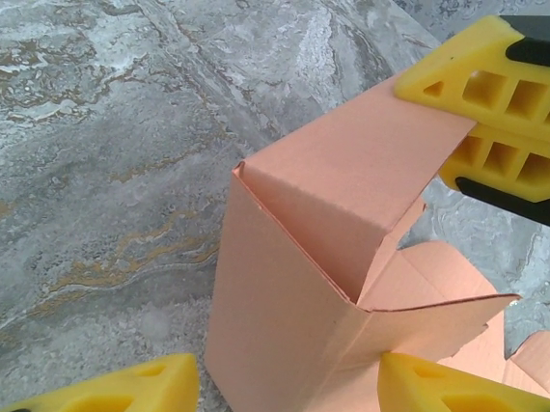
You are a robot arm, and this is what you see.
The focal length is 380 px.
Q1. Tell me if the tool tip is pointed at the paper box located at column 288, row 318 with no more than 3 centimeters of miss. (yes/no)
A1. Yes.

